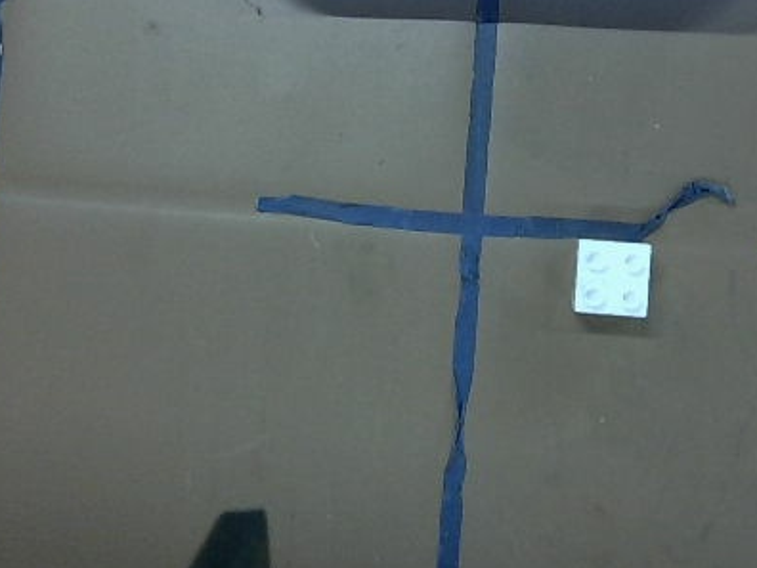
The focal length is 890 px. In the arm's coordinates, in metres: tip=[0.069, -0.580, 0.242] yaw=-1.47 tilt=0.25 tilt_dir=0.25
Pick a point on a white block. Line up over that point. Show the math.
White block: at (610, 266)
Going straight down, the gripper lands at: (519, 406)
Gap right in the picture ~ 0.041 m
Gap up in the picture ~ 0.061 m
Picture right, in the arm's axes = (cos(yaw), sin(yaw)) = (cos(-1.47), sin(-1.47)) = (0.101, -0.995)
Picture up, in the arm's axes = (-sin(yaw), cos(yaw)) = (0.995, 0.101)
Move = gap right * picture right + gap up * picture up = 0.041 * (0.101, -0.995) + 0.061 * (0.995, 0.101) = (0.065, -0.035) m
Target = tip + move = (0.069, -0.580) + (0.065, -0.035) = (0.134, -0.615) m
Length of the move = sqrt(0.065**2 + (-0.035)**2) = 0.074 m
Already lined up (within 0.02 m)? 0.074 >= 0.02, so no
